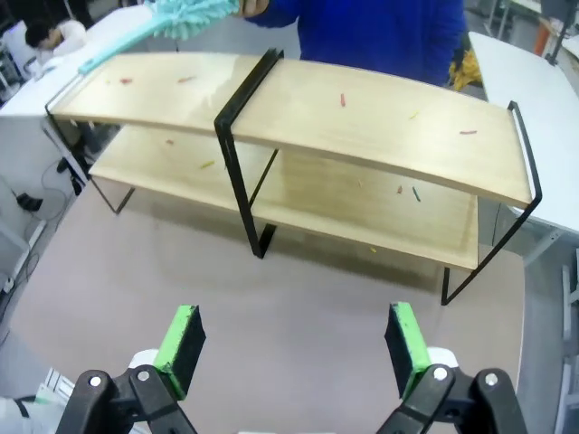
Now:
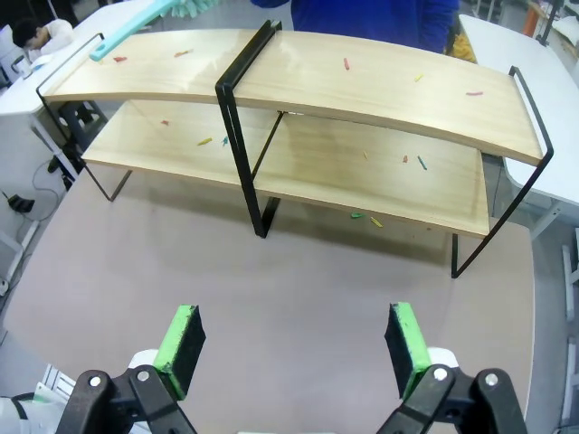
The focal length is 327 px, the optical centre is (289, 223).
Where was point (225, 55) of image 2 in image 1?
[227, 85]
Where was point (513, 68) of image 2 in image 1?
[512, 103]
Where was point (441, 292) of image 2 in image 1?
[429, 319]
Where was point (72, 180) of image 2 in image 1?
[81, 183]
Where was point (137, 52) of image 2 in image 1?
[142, 75]
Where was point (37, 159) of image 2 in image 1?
[46, 159]
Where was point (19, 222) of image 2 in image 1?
[27, 221]
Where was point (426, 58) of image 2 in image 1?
[424, 93]
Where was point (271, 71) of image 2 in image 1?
[269, 106]
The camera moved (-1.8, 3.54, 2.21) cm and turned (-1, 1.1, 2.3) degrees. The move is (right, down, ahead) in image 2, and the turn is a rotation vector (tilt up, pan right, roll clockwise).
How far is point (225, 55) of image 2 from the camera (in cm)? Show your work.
Same point in image 1: (227, 85)
Lens distortion: too large to triangulate
Depth: about 43.6 cm
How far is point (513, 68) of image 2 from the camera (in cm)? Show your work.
Same point in image 1: (512, 103)
Lens distortion: too large to triangulate
Depth: about 39.2 cm
